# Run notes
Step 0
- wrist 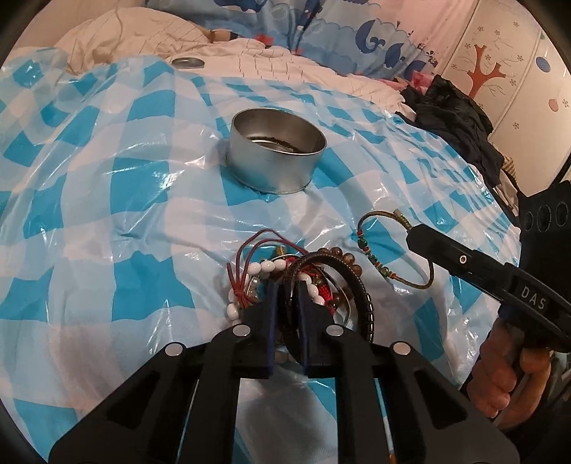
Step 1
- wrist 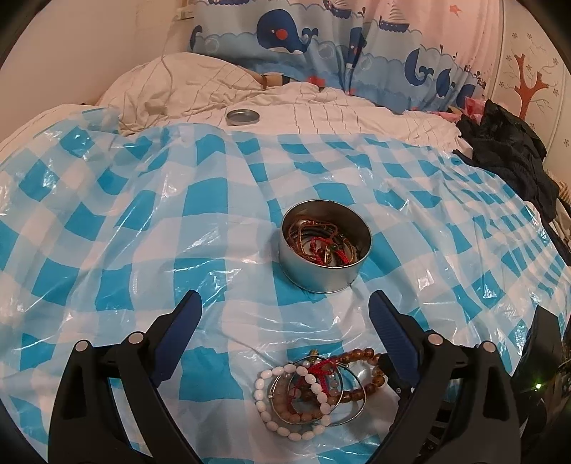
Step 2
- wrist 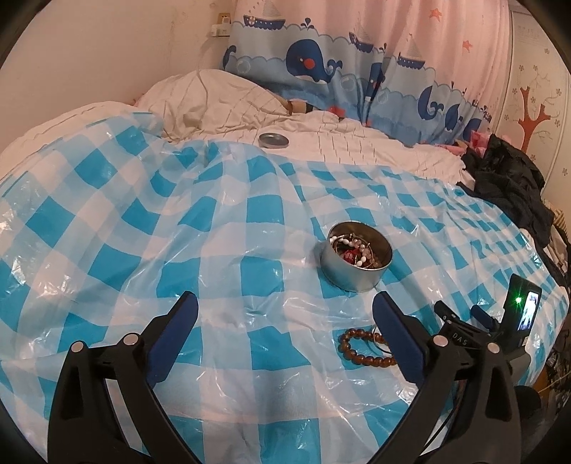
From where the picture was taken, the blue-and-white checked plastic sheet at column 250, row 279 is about 262 mm away.
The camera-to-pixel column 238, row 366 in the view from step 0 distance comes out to 61 mm.
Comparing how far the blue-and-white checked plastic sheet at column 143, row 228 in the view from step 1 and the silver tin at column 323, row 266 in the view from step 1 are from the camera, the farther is the blue-and-white checked plastic sheet.
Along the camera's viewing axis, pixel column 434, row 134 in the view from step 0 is 663 mm out.
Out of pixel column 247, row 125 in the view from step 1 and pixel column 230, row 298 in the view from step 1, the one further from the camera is pixel column 247, row 125 in the view from step 1.
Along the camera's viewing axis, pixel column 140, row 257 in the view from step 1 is 202 mm out.
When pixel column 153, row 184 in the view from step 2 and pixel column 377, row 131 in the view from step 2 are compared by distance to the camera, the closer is pixel column 153, row 184 in the view from step 2.
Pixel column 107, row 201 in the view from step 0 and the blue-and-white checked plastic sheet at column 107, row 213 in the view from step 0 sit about 11 mm from each other.
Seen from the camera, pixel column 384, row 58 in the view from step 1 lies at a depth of 688 mm.
